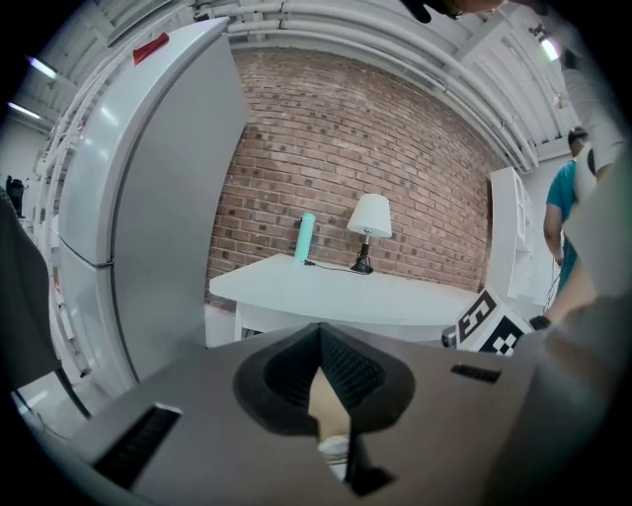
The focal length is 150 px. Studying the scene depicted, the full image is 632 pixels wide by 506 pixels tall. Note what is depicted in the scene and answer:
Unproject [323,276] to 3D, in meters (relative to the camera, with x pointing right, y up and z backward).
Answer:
(0.017, -0.064, -0.392)

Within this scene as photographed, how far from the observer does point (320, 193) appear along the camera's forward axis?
75.4 centimetres

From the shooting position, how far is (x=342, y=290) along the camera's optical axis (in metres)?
0.289

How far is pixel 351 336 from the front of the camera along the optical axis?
8.0 centimetres

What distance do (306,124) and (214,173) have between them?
0.593 meters

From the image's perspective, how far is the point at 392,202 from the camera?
2.636ft

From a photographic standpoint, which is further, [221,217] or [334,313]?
[221,217]

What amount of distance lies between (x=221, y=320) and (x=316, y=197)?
0.879m

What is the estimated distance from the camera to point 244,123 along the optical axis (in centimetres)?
59.8

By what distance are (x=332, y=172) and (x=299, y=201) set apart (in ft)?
0.799

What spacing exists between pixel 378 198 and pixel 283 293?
0.610m

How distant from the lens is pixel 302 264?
1.738 ft

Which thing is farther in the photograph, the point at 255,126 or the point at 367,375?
the point at 255,126

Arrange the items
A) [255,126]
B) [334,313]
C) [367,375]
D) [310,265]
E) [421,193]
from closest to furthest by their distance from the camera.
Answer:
[367,375]
[334,313]
[310,265]
[255,126]
[421,193]

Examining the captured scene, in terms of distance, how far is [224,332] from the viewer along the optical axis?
2.424 ft

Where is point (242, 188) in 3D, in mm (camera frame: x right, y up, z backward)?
(-393, 340, -704)

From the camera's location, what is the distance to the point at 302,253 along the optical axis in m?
0.693

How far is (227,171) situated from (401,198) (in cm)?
101.8

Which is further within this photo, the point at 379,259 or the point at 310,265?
the point at 379,259

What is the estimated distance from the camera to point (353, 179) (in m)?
0.769

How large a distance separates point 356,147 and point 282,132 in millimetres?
438

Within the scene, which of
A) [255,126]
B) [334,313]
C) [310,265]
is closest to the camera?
[334,313]

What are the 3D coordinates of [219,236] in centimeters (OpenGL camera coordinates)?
(-51.4, 8.3, -70.6)
